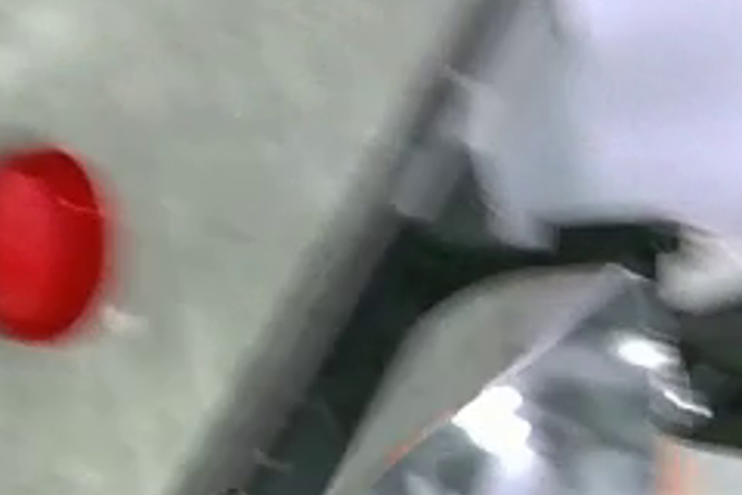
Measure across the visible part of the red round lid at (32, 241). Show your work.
Actual size ≈ 6.4 cm
Opposite edges: (32, 146), (32, 344)
Apparent size = 344 - 146 = 198 px
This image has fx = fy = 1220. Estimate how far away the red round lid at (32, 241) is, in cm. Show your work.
Distance = focal length · actual size / apparent size = 1220 · 6.4 / 198 = 39.4 cm
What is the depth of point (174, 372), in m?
0.47
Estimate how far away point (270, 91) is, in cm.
52.0
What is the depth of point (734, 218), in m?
0.89
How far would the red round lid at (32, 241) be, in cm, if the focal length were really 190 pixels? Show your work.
Distance = focal length · actual size / apparent size = 190 · 6.4 / 198 = 6.1 cm
